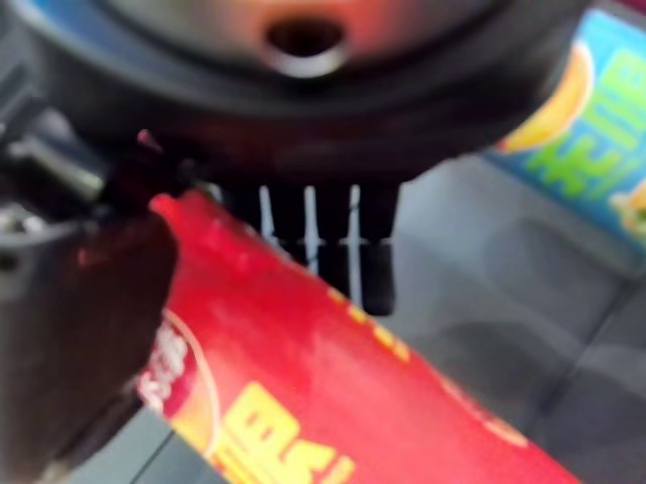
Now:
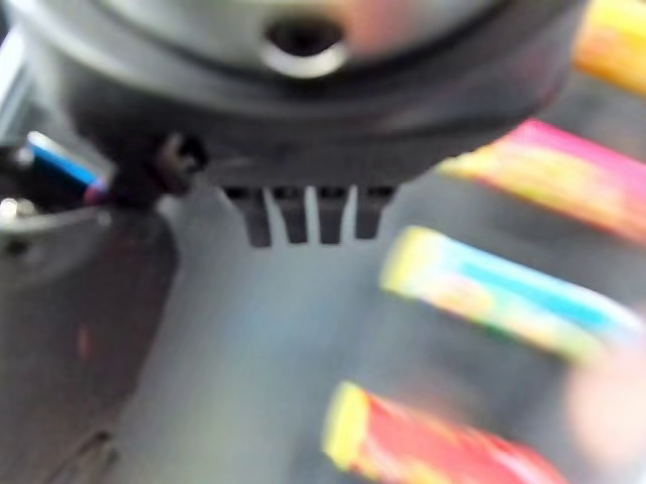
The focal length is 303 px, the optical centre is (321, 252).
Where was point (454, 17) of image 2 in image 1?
on the gripper
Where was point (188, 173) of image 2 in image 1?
on the gripper
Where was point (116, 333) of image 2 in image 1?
on the gripper
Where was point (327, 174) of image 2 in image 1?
on the gripper
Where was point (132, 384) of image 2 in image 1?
on the gripper
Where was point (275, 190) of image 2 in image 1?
on the gripper
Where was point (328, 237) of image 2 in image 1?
moved
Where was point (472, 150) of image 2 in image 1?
on the gripper
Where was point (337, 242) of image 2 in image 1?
moved
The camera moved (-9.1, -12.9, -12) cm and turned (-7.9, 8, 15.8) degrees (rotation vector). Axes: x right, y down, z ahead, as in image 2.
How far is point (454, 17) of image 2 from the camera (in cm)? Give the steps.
Same point in image 1: it moves with the camera, so can't triangulate
Estimated depth: about 4.0 cm
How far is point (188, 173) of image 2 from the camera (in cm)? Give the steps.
Same point in image 1: it moves with the camera, so can't triangulate
Estimated depth: about 7.0 cm
